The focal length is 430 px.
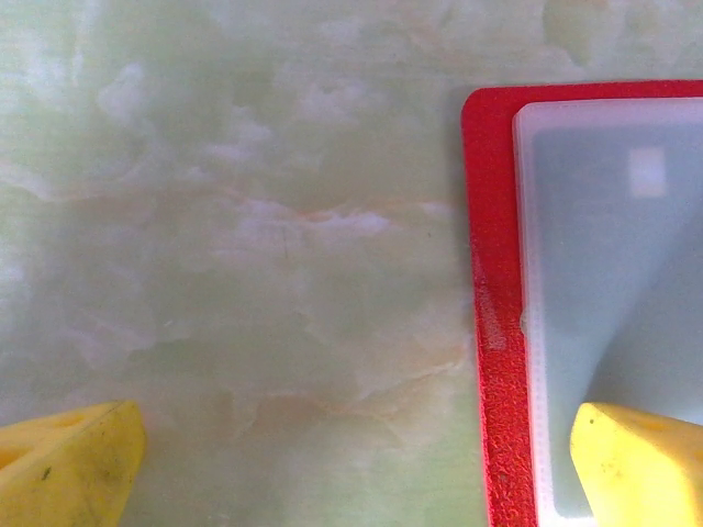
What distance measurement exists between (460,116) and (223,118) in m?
0.058

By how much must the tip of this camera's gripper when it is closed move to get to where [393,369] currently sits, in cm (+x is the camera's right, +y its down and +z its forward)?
(0.9, -0.5, 0.4)

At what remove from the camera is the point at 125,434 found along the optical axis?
89mm

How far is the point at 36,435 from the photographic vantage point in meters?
0.074

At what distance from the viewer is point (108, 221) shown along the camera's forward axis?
101 mm

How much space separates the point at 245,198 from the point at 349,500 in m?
0.074

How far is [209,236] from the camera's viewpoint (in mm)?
101

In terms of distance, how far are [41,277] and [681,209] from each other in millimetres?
152

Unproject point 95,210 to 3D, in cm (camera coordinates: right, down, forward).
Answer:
(-6.1, -1.3, 10.2)

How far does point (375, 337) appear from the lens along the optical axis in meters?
0.100

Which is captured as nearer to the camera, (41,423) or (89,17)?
(41,423)

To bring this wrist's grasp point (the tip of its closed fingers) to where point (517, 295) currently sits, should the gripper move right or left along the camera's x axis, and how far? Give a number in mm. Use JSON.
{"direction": "right", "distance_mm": 38}

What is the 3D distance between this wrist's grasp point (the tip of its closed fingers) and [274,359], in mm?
21

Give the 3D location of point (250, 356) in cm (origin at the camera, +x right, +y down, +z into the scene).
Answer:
(-2.3, 2.1, 9.9)

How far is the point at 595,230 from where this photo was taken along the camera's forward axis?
0.101 metres

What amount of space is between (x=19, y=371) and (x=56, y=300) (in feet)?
0.059

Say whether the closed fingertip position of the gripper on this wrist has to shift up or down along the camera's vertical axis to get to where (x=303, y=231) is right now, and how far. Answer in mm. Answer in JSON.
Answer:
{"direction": "up", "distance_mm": 37}

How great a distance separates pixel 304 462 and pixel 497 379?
4.8 centimetres

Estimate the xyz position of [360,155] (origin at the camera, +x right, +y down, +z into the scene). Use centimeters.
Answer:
(0.2, -2.6, 10.4)

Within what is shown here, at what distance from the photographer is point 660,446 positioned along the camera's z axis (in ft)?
0.227

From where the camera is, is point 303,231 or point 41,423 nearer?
point 41,423

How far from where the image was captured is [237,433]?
0.098 m

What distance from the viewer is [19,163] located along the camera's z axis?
102mm
